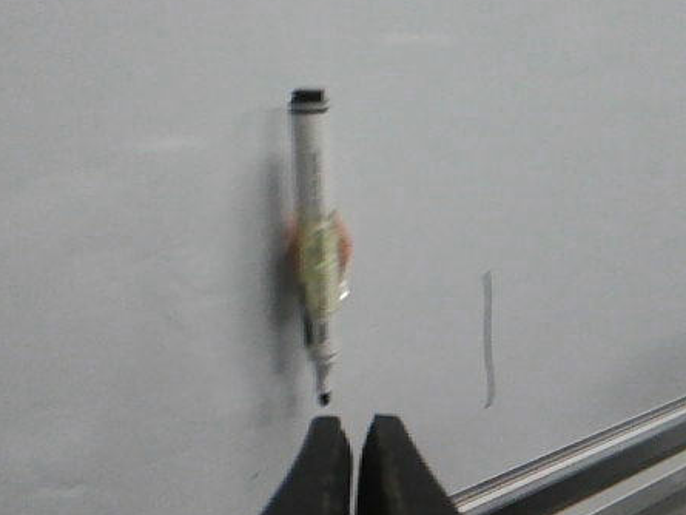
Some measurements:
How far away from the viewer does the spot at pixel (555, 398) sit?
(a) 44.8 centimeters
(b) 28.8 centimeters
(a) 44.8 centimeters
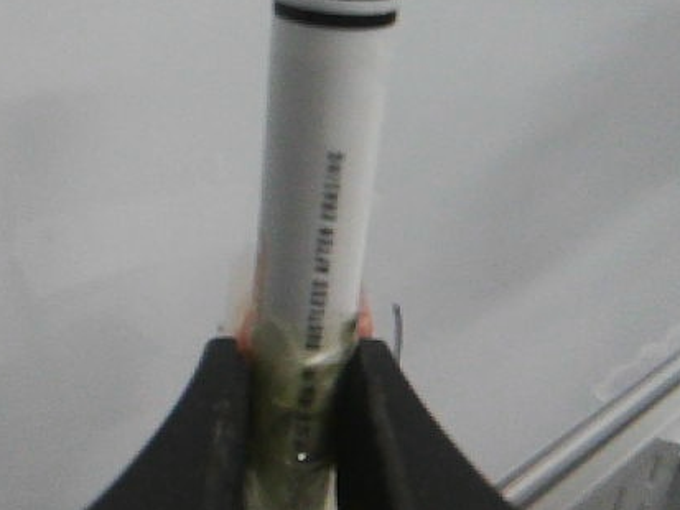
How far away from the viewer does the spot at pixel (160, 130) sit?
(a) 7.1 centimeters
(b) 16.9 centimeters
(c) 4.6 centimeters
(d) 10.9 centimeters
(b) 16.9 centimeters
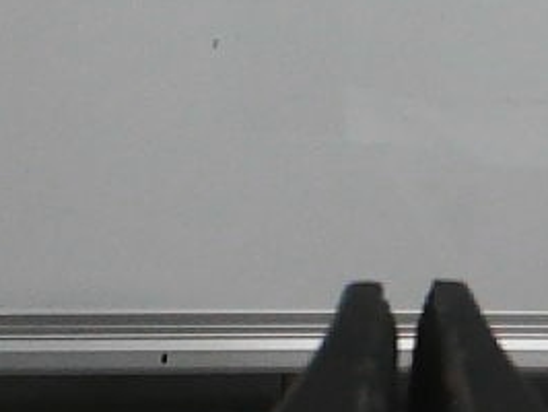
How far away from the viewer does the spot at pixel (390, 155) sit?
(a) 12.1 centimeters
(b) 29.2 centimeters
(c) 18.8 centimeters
(b) 29.2 centimeters
